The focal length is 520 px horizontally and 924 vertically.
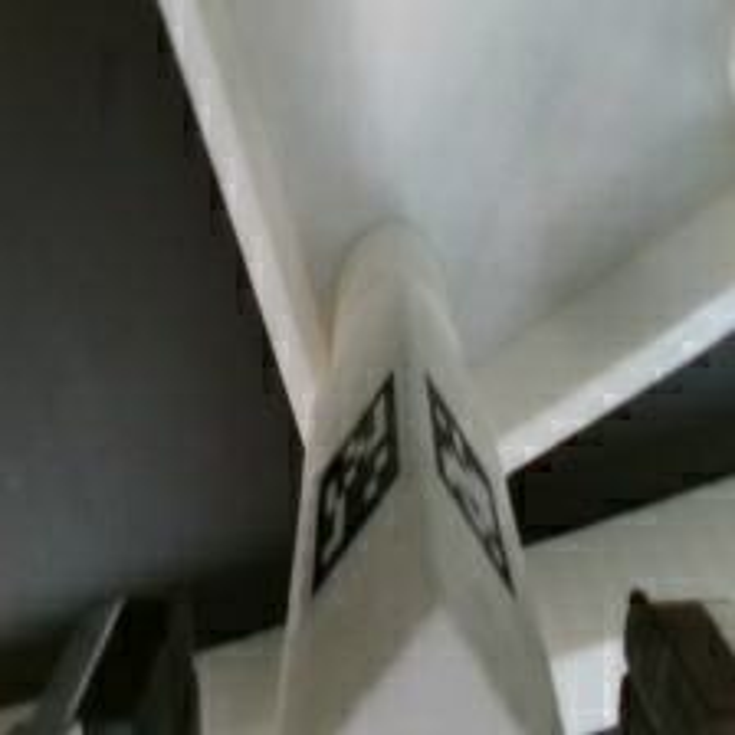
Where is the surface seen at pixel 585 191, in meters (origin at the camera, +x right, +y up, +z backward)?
(0.061, 0.027, -0.148)

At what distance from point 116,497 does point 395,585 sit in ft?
0.435

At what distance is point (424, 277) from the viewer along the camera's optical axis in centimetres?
13.1

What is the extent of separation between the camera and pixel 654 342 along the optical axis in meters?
0.132

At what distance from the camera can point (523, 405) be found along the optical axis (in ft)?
0.458

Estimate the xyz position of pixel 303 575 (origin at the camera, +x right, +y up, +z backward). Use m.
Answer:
(-0.011, -0.020, -0.086)

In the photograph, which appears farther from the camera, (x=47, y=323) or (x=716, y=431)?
(x=716, y=431)

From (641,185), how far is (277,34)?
4.09 inches

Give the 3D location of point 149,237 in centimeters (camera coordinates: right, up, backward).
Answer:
(-6.3, 2.0, -14.6)

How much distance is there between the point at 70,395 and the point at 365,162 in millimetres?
98

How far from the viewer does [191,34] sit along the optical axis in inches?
4.13

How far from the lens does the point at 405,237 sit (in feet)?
0.457

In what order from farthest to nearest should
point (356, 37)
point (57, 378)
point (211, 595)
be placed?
point (211, 595) > point (57, 378) > point (356, 37)

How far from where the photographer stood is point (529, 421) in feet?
0.444

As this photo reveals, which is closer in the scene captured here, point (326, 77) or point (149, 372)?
point (326, 77)

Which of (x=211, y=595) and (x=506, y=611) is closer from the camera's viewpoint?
(x=506, y=611)

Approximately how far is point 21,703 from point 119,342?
0.094 meters

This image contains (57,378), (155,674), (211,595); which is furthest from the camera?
(211,595)

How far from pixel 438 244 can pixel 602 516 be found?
0.083m

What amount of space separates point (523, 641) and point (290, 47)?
0.100 m

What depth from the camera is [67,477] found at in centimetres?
16.4

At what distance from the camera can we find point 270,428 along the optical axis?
0.163 m

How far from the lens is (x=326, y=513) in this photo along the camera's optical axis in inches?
3.54
